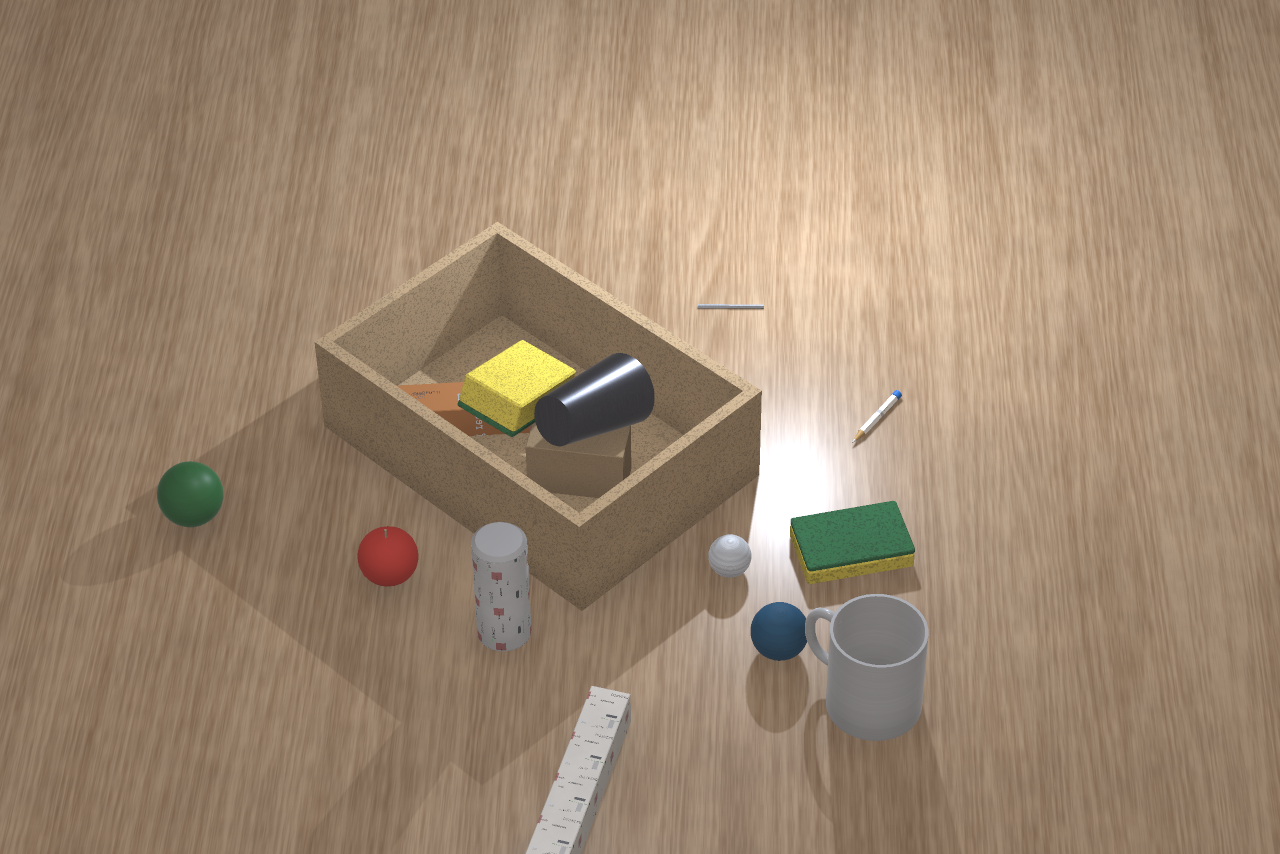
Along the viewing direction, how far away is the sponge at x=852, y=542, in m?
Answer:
Approximately 2.95 meters.
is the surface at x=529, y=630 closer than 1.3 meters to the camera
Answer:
No.
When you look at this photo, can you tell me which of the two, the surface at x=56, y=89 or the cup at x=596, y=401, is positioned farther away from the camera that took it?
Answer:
The surface at x=56, y=89.
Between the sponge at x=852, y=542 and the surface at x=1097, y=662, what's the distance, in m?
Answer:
Approximately 0.27 meters.
